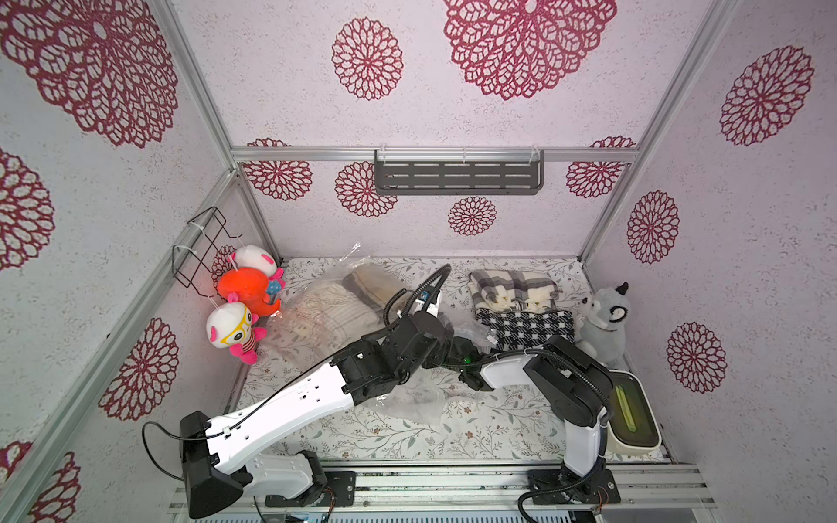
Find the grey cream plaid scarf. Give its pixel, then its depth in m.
(524, 291), 1.061 m
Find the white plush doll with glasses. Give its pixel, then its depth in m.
(229, 325), 0.801 m
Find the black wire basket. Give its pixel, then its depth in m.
(204, 239), 0.806 m
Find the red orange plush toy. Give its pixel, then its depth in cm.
(250, 285), 90.1 cm
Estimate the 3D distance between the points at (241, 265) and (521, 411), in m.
0.90
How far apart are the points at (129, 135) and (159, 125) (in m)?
0.09
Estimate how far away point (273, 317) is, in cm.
105.8
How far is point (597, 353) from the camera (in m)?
0.93
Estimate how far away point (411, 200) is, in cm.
109.8
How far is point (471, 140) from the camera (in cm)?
93.5
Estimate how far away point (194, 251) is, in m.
0.76
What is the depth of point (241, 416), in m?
0.42
